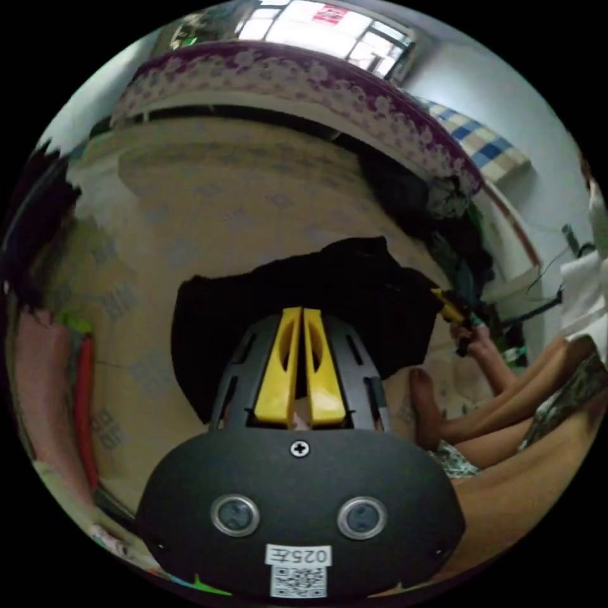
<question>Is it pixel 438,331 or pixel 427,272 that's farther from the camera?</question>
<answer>Pixel 427,272</answer>
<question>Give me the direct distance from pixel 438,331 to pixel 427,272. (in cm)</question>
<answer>Approx. 34.6cm</answer>
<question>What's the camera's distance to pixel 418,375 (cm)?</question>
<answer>Approx. 42.3cm</answer>
